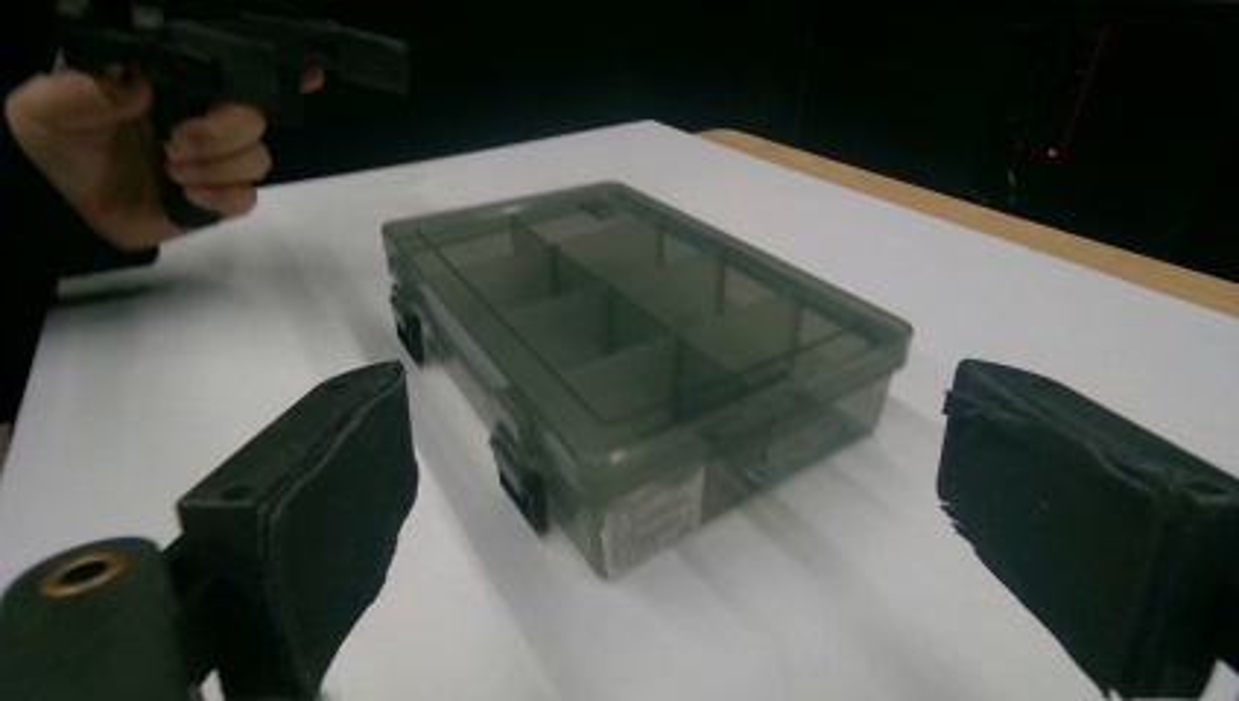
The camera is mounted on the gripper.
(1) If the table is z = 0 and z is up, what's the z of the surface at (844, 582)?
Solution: Its height is 0.0in.
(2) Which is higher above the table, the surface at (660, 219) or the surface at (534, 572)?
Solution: It's the surface at (660, 219).
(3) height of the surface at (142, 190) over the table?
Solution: It's 2.4in up.
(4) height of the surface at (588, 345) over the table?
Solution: It's 0.7in up.
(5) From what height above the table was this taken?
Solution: The camera is at 6.4in.
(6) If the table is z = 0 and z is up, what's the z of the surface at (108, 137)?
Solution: It's 3.5in up.
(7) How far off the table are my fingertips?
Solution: The tips are 3.8in up.
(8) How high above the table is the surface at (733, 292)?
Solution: It's 0.9in up.
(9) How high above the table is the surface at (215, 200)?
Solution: Its height is 2.2in.
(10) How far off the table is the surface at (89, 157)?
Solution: It's 3.2in up.
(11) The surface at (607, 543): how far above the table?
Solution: It's 0.7in up.
